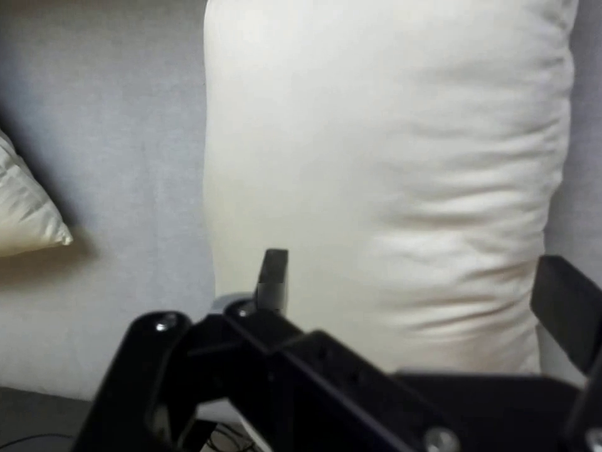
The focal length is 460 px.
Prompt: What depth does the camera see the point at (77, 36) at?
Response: approx. 0.446 m

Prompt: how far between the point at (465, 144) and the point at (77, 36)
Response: approx. 0.384 m

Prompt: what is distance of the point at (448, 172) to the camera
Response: approx. 0.264 m

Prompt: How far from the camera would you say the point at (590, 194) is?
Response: approx. 0.378 m

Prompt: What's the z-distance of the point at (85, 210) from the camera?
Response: approx. 0.520 m

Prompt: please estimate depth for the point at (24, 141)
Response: approx. 0.509 m

